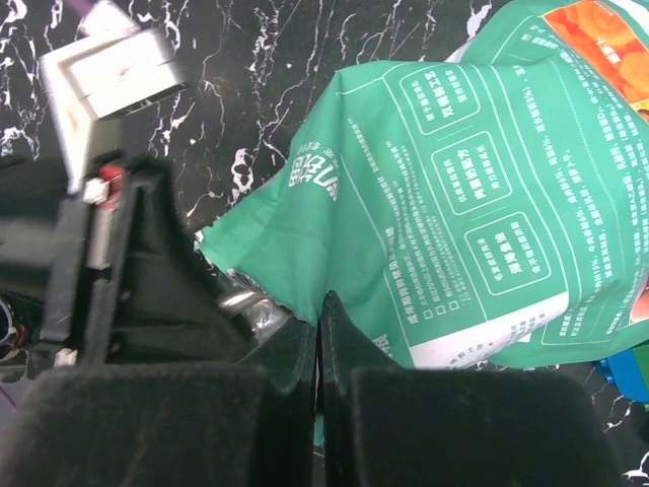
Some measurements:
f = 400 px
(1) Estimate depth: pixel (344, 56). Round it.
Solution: 14 in.
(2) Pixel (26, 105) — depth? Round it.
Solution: 18 in.
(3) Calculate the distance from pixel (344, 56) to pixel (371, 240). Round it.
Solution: 10 in.
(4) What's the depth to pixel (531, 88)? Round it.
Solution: 7 in.
